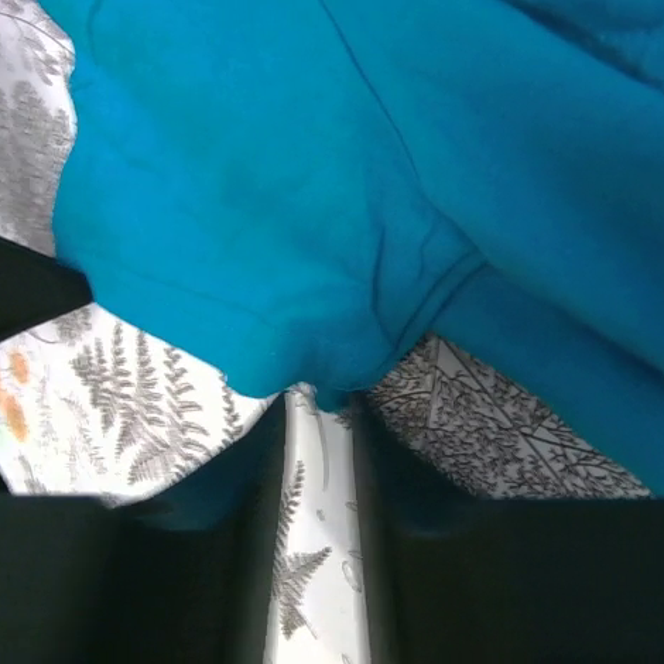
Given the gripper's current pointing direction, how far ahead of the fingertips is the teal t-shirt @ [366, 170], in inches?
around 0.8 inches

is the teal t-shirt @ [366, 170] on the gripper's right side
yep

